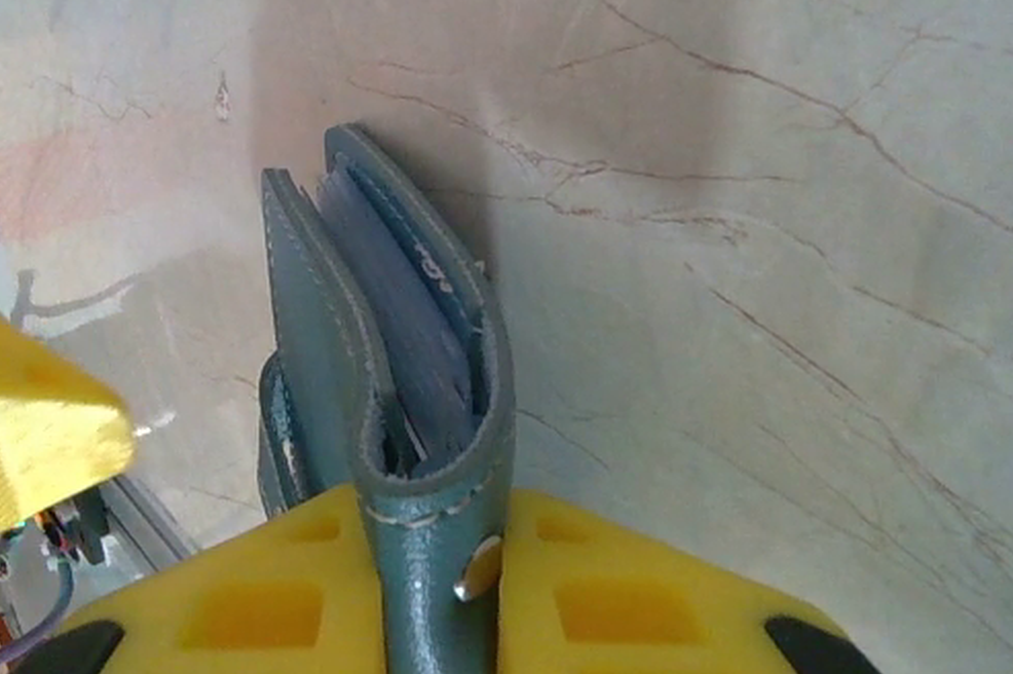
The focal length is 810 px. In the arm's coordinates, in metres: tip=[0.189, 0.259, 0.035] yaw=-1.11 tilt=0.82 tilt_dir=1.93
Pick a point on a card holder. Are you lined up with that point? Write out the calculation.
Card holder: at (379, 329)
Spot straight below the gripper: (589, 431)
Gap right in the picture ≈ -0.007 m
Gap up in the picture ≈ 0.024 m
Picture right, in the arm's axes = (cos(yaw), sin(yaw)) = (cos(-1.11), sin(-1.11)) = (0.445, -0.896)
Picture up, in the arm's axes = (-sin(yaw), cos(yaw)) = (0.896, 0.445)
Move = gap right * picture right + gap up * picture up = -0.007 * (0.445, -0.896) + 0.024 * (0.896, 0.445) = (0.018, 0.017) m
Target = tip + move = (0.189, 0.259) + (0.018, 0.017) = (0.207, 0.276) m
Length of the move = sqrt(0.018^2 + 0.017^2) = 0.025 m
Lined up (within 0.02 m)? 0.025 >= 0.02, so no
